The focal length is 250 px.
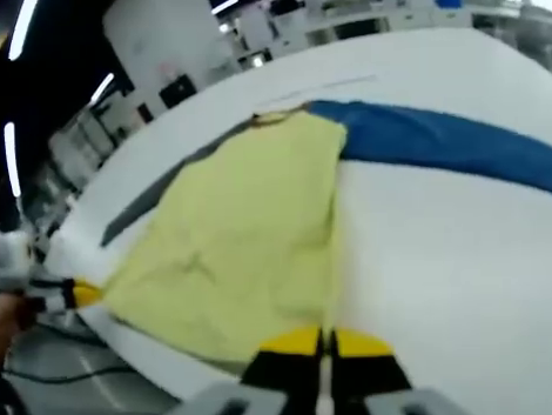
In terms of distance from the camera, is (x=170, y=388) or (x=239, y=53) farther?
(x=239, y=53)

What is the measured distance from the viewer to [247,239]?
0.806 feet

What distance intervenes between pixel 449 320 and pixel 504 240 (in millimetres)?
81

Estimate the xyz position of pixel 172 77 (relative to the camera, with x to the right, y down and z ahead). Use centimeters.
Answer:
(-130.0, -152.0, 245.7)

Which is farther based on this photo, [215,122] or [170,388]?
[215,122]

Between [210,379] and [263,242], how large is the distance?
13.3 centimetres

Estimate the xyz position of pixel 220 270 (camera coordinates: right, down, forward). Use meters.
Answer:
(-0.054, 0.059, 0.225)

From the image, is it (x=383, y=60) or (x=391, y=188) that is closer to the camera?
(x=391, y=188)

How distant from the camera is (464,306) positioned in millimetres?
118

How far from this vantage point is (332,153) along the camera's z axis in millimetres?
275

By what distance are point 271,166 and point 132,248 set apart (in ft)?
0.854

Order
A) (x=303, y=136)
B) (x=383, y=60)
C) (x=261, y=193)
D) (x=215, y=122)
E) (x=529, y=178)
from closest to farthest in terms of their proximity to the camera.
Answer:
1. (x=529, y=178)
2. (x=261, y=193)
3. (x=303, y=136)
4. (x=383, y=60)
5. (x=215, y=122)

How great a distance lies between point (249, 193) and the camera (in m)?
0.305

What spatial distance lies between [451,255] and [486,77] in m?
0.404

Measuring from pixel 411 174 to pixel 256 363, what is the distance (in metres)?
0.220

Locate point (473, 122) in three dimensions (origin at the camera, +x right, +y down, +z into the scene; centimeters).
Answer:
(23.8, -11.0, 21.9)

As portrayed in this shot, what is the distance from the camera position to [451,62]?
0.369 meters

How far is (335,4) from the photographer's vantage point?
376.2 cm

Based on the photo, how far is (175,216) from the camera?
35.0 cm

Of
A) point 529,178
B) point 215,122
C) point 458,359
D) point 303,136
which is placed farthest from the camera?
point 215,122

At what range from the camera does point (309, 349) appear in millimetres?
86

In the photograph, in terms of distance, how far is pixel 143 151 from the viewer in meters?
0.902

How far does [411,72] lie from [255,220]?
0.429m
